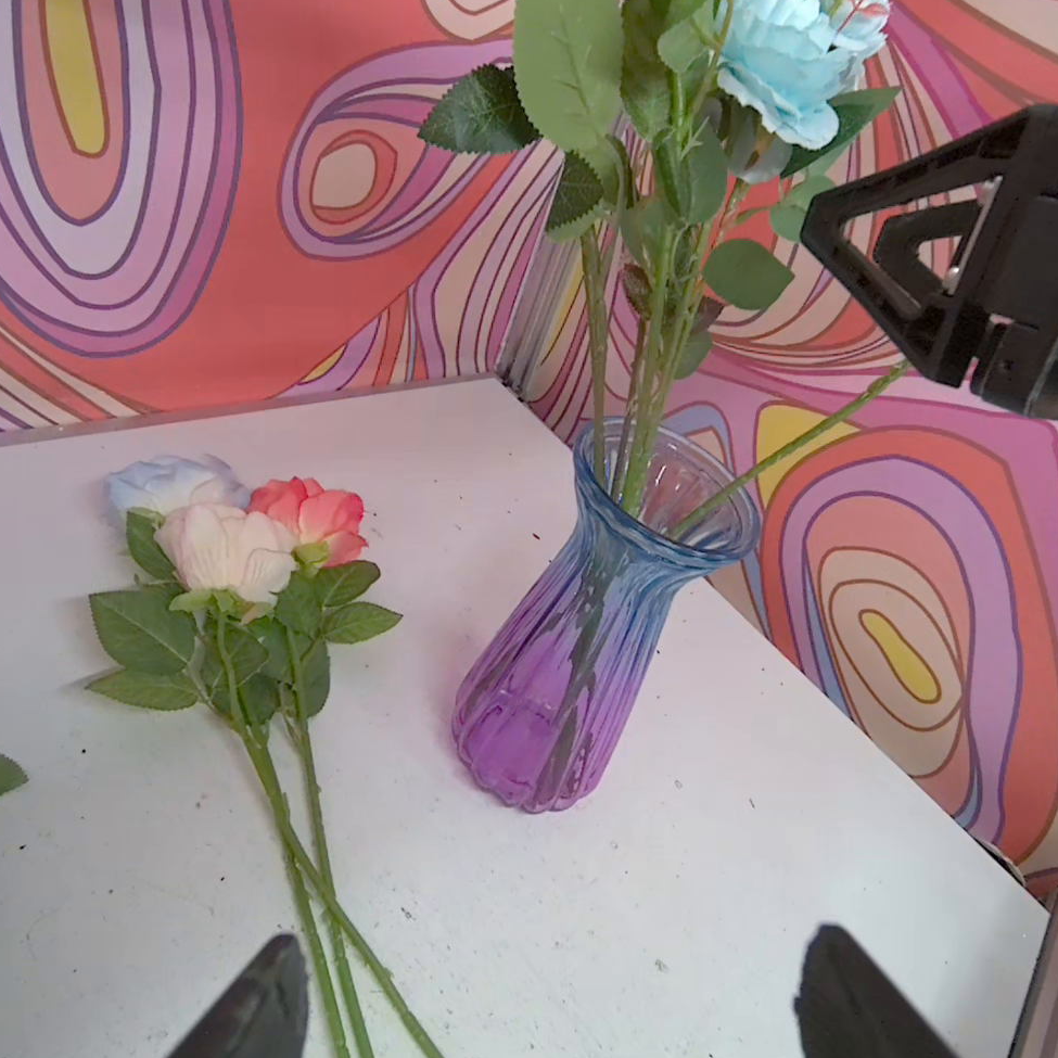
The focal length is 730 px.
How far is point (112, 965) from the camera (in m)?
0.33
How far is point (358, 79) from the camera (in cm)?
56.7
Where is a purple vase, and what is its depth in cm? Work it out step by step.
Location: (546, 695)
Edge pixels: (474, 779), (695, 446)
Span in pixels = sqrt((695 - 474)^2 + (779 - 446)^2) = 400 px
Physical span: about 22.4 cm
Depth = focal length * physical span / span in pixels = 730 * 22.4 / 400 = 40.9 cm
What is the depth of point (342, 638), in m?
0.47
